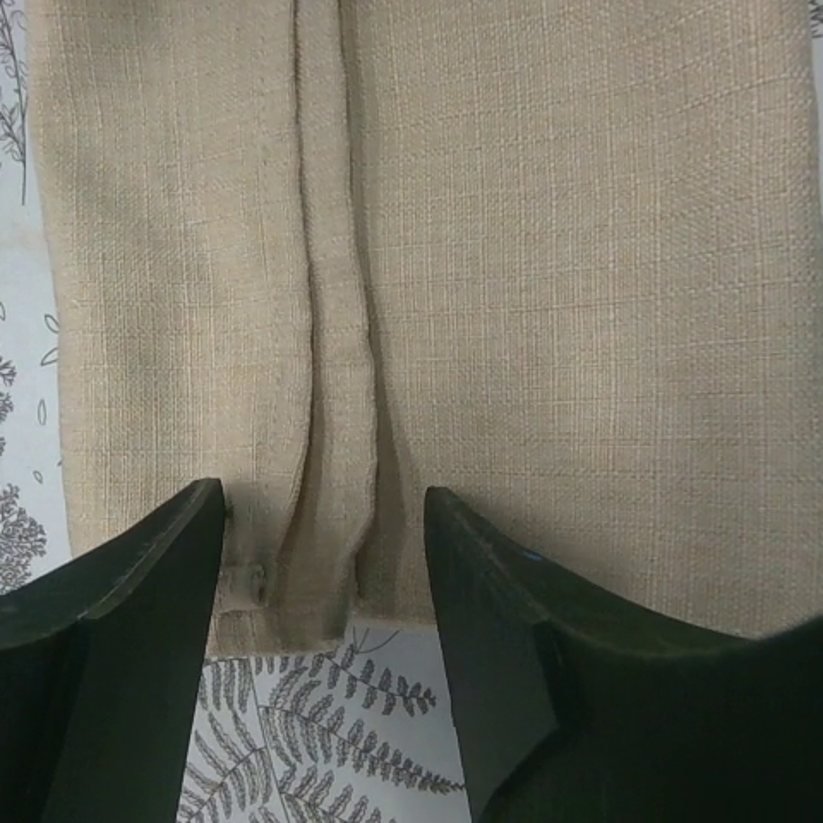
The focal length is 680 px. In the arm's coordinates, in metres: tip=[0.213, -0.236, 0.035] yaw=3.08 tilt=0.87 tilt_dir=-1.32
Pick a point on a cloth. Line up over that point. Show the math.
Cloth: pixel (487, 249)
Spot straight below the gripper: (329, 495)
Gap right in the image ≈ 0.034 m
Gap up in the image ≈ 0.054 m
Image right, in the arm's axes = (cos(yaw), sin(yaw)) = (cos(3.08), sin(3.08)) = (-0.998, 0.062)
Image up, in the arm's axes = (-sin(yaw), cos(yaw)) = (-0.062, -0.998)
Move = gap right · image right + gap up · image up = 0.034 · (-0.998, 0.062) + 0.054 · (-0.062, -0.998) = (-0.037, -0.052) m
Goal = tip + move = (0.213, -0.236) + (-0.037, -0.052) = (0.176, -0.288) m
Length of the move = √((-0.037)² + (-0.052)²) = 0.064 m
Lined up already (within 0.02 m)? 0.064 ≥ 0.02, so no
